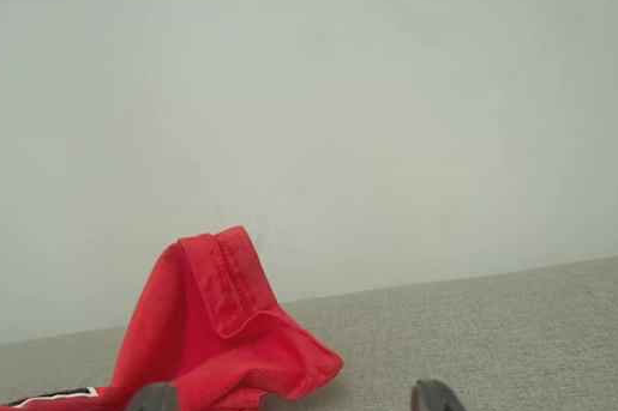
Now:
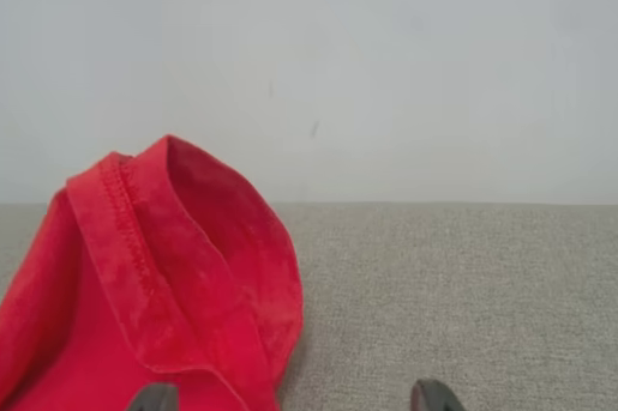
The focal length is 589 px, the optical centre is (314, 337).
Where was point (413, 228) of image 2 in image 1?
[345, 312]
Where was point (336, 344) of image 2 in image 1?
[287, 407]
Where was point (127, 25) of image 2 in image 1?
[94, 184]
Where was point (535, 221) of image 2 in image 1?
[443, 293]
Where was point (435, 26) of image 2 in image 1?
[345, 153]
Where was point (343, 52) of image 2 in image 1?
[275, 182]
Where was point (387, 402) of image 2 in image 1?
out of view
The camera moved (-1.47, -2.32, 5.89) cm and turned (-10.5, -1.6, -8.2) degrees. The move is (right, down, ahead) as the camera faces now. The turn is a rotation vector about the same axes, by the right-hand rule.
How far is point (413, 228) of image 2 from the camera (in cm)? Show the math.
Same point in image 1: (345, 312)
Lens distortion: small
Corrected for the turn = (345, 312) rotated by (10.5, 1.6, 8.2) degrees = (374, 208)
Shift in x = 374 − 413 = -39 px
Pixels from centre = 374 − 314 = 60 px
Depth = (focal length × move right − pixels from centre × move ahead) ÷ shift = (589 × (-1.47) − 60 × 5.89) ÷ (-39) = (-865.83 − 353.4) ÷ (-39) = -1219.23 ÷ (-39) = 31.3 cm
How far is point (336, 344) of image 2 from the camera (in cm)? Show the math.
Same point in image 1: (287, 407)
Lens distortion: small
Corrected for the turn = (287, 407) rotated by (10.5, 1.6, 8.2) degrees = (302, 296)
Shift in y = 296 − 344 = -48 px
Pixels from centre = 296 − 337 = -41 px
Depth = (focal length × move down − pixels from centre × move ahead) ÷ shift = (589 × (-2.32) − (-41) × 5.89) ÷ (-48) = (-1366.48 − (-241.49)) ÷ (-48) = -1124.99 ÷ (-48) = 23.4 cm
